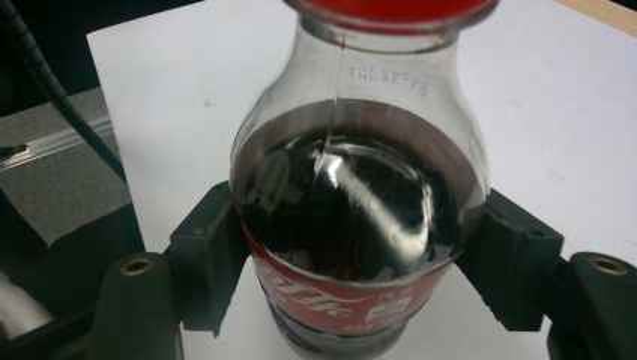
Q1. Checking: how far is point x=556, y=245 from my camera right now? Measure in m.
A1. 0.068

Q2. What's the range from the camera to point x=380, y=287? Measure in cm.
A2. 6.8

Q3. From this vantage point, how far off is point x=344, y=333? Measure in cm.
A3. 8.7

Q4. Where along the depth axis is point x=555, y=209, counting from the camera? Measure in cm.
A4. 21.7

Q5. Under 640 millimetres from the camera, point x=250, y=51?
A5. yes

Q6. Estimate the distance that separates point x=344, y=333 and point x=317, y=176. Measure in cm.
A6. 4.8

